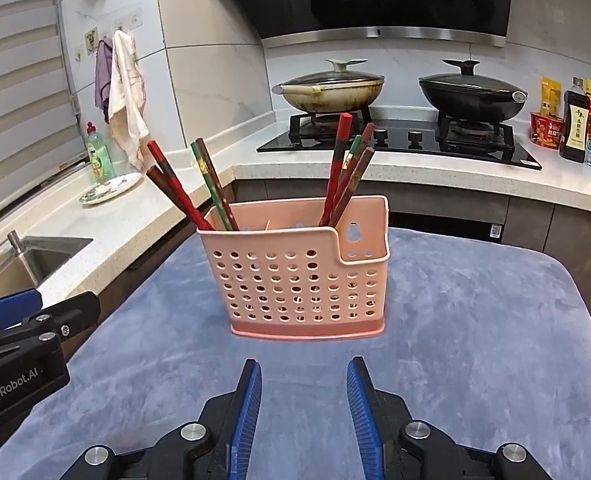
Are the camera and the spot at x=89, y=129 more than 0.4 m apart? Return a boolean. -> True
Which one's further back, the spot at x=490, y=390 or the spot at x=288, y=77? -> spot at x=288, y=77
For this image, is the camera closer to the spot at x=219, y=435 or not, when compared with the spot at x=40, y=183? Return a boolean. -> True
Depth to the spot at x=505, y=62, please. I need it in m. -> 0.882
Could you estimate how far the spot at x=537, y=118 is from the camera? I need it in m. -> 0.807
Please compute the straight-line distance between the spot at x=89, y=129 and the spot at x=537, y=118. I need it in m. -> 1.456
How far is the spot at x=40, y=183 located from the spot at x=219, y=435? I need it in m. -> 1.146
